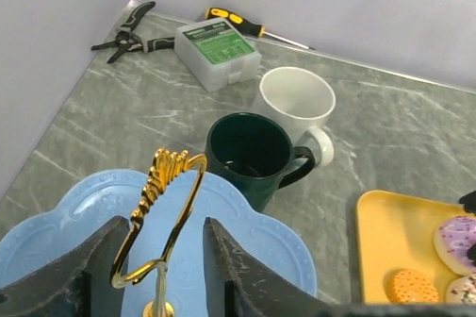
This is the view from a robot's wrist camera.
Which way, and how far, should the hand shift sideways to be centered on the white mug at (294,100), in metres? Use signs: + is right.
0.143
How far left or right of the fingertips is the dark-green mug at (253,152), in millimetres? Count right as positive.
86
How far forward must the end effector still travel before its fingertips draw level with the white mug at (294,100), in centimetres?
31.0
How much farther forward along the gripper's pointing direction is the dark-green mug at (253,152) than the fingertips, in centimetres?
23.5
